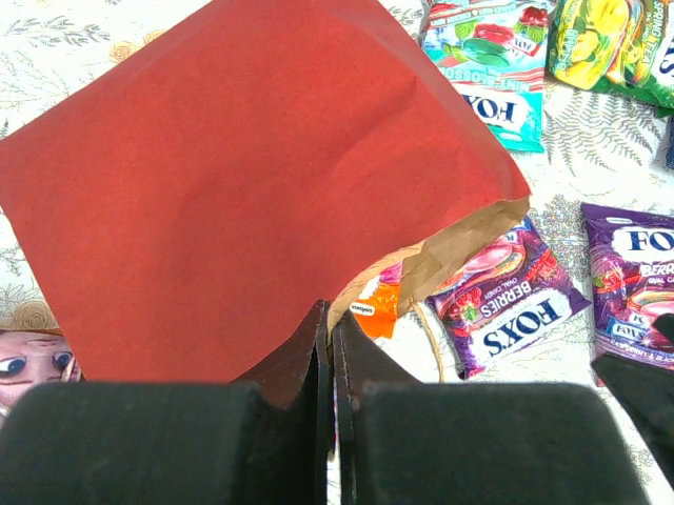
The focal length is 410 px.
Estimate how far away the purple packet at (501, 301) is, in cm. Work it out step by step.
Real size ≈ 11.9 cm
Endpoints: (452, 337), (557, 261)
Size in the image = √((557 − 452)² + (337 − 261)²) = 130 px
Distance = focal length × real size / size in the image = 410 × 11.9 / 130 = 37.5 cm
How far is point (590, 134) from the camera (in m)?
0.421
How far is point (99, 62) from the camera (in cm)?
42.1
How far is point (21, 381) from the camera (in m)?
0.288
